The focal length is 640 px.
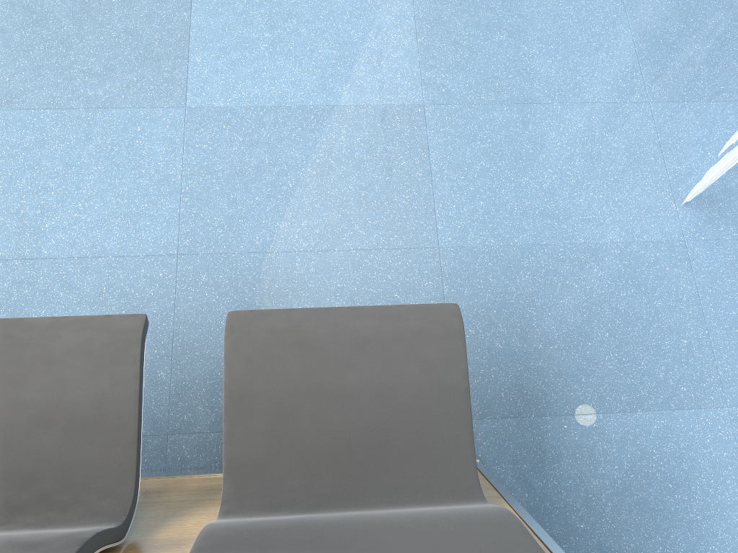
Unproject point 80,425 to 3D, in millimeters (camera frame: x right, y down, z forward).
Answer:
(-553, 287, 1225)

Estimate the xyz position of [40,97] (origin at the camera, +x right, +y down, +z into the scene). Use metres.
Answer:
(-1.00, -0.54, 1.94)

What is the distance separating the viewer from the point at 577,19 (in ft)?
7.16

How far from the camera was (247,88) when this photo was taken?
78.6 inches

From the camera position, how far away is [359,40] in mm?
2092

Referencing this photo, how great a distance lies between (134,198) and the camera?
1838 mm

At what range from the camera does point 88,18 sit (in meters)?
2.06

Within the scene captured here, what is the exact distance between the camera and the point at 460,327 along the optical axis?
52.1 inches

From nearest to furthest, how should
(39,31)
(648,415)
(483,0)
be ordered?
(648,415)
(39,31)
(483,0)

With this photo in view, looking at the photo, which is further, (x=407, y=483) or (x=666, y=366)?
(x=666, y=366)

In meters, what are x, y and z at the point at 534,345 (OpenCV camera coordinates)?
(0.45, 0.19, 1.75)

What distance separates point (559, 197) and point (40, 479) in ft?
5.00

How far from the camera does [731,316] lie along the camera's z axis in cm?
182

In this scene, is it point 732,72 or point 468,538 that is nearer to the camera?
point 468,538

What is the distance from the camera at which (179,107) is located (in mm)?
1958

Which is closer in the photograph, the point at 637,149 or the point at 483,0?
the point at 637,149

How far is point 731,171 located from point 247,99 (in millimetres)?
1522

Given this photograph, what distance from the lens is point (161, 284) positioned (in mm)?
1750

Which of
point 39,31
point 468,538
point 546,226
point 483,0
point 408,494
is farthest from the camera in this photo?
point 483,0

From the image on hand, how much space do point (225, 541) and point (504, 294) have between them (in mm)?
1098

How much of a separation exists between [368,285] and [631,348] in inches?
29.4

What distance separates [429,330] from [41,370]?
2.53ft

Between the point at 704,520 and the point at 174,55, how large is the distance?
201 centimetres
